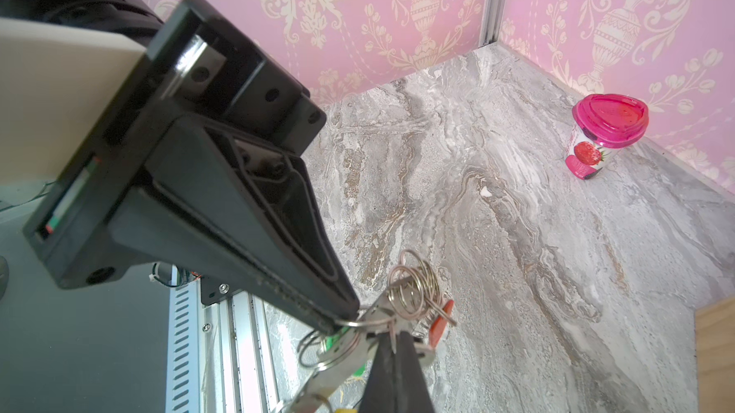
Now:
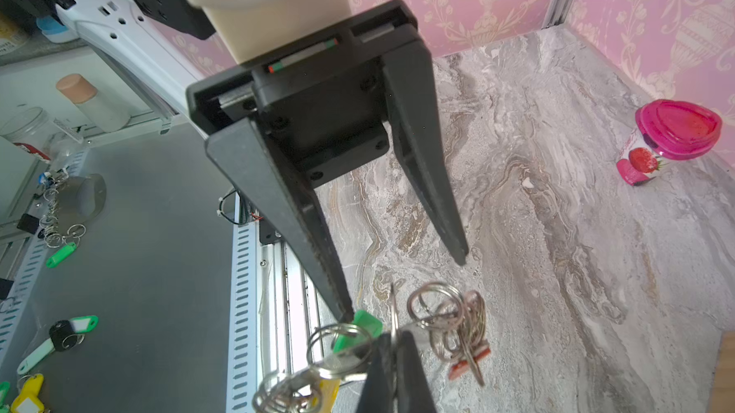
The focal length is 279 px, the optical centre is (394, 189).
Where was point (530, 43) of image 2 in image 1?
[469, 61]
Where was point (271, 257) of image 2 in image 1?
[216, 319]
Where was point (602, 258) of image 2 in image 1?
[568, 256]
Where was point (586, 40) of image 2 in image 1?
[519, 53]
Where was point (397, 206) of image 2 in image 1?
[356, 237]
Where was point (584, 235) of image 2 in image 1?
[547, 236]
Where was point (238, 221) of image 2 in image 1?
[176, 284]
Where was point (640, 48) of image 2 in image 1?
[566, 54]
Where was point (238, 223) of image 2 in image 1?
[176, 286]
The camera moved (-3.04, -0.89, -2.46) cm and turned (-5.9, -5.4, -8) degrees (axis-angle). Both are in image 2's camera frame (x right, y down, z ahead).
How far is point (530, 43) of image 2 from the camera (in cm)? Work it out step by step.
Same point in image 1: (469, 61)
Lens distortion: small, but non-square pixels can throw off triangulation
Depth ≈ 68.7 cm
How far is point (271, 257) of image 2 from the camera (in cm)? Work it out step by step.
Same point in image 1: (216, 319)
Lens distortion: small, but non-square pixels can throw off triangulation
Depth ≈ 45.6 cm
